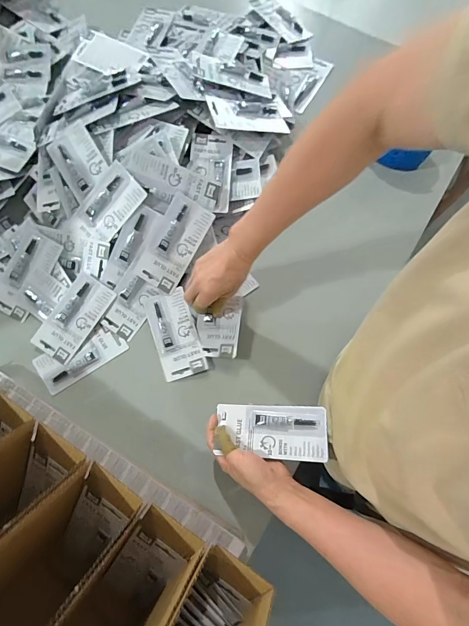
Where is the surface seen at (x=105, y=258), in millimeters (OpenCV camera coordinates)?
(-240, -88, 603)

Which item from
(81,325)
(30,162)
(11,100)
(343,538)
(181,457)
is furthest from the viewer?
(11,100)

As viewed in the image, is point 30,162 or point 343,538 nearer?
point 343,538

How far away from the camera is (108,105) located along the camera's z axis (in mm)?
638

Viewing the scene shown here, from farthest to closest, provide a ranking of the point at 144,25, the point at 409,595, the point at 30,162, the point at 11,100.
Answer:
the point at 144,25
the point at 11,100
the point at 30,162
the point at 409,595

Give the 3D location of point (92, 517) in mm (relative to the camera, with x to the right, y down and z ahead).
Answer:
(-198, 284, 384)

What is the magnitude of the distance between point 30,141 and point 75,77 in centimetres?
19.0

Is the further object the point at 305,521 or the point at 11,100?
the point at 11,100

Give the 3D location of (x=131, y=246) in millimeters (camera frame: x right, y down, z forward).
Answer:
(-189, -105, 600)

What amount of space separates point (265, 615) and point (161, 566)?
0.479 ft

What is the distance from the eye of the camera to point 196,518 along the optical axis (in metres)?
0.432

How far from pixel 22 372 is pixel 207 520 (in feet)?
1.332

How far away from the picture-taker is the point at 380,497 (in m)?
0.349

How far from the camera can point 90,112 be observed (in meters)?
0.636

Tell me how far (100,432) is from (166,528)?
0.231 metres

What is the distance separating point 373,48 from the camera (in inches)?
36.75

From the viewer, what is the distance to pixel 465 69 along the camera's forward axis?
290 millimetres

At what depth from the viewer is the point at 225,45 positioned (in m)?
0.778

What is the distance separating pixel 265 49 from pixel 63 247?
0.617 m

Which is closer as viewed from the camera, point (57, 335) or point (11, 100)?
point (57, 335)

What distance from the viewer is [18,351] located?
54.5 centimetres

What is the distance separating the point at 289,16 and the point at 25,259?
80.4 centimetres

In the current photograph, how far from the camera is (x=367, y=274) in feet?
2.229
